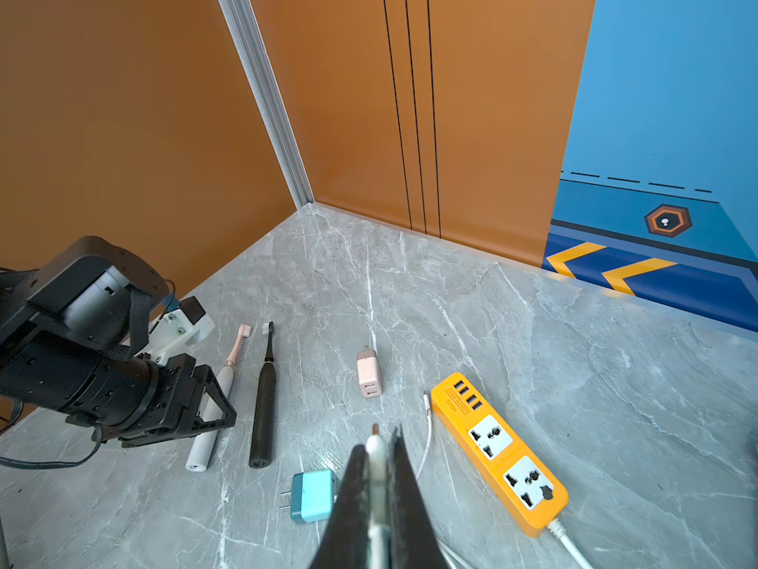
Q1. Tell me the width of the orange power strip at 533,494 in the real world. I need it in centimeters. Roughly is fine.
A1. 5

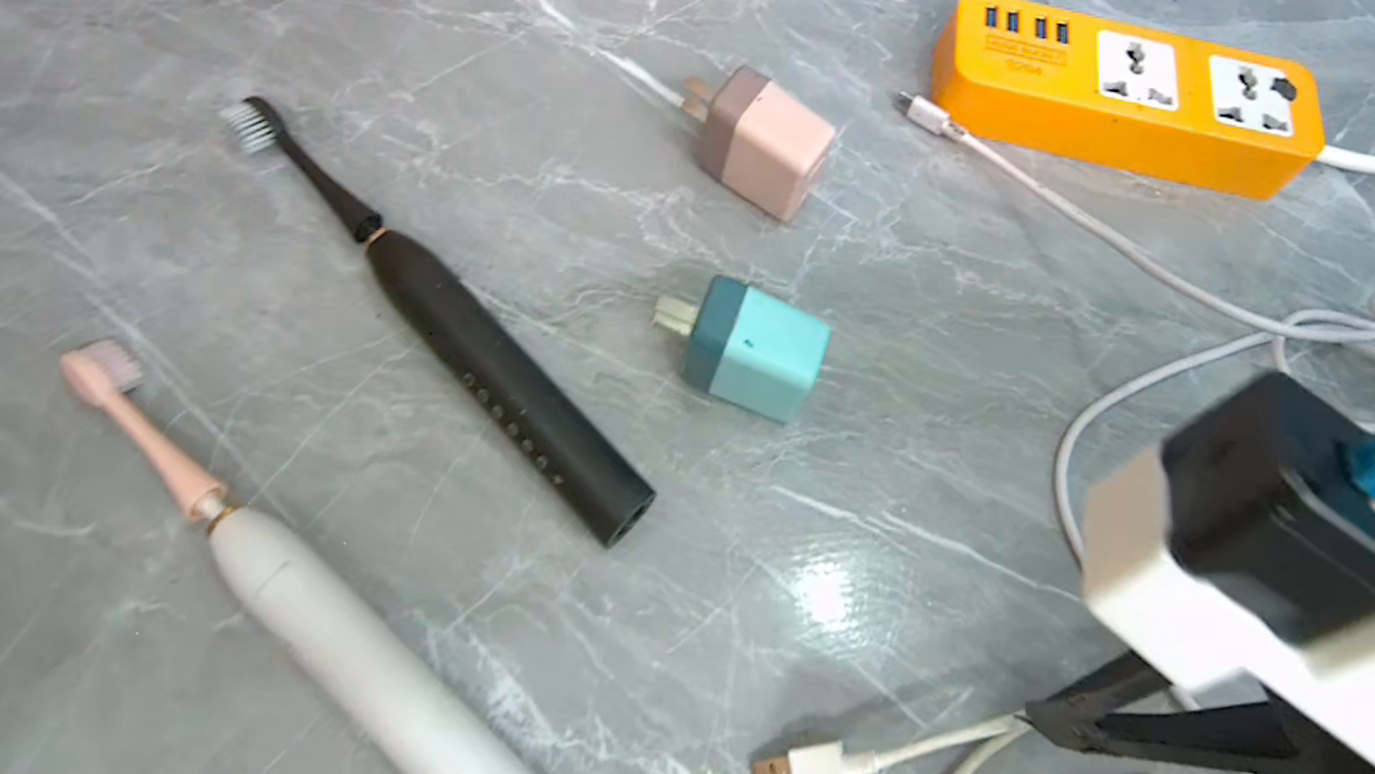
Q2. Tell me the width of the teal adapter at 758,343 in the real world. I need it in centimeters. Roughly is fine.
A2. 4

